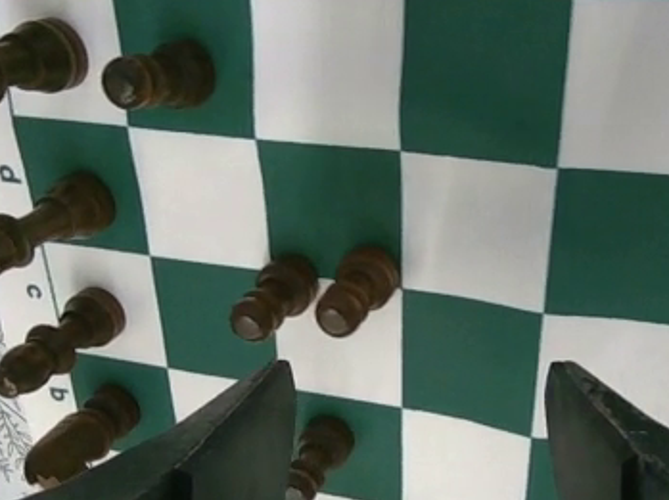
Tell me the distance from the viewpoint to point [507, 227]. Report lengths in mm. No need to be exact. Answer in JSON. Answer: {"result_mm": 177}
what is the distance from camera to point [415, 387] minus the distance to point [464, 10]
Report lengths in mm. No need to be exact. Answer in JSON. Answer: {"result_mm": 43}
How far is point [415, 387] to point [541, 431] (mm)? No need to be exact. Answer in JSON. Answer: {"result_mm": 36}
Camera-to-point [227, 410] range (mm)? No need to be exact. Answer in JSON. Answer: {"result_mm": 117}
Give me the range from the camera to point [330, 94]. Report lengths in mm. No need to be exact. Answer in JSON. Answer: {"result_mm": 181}
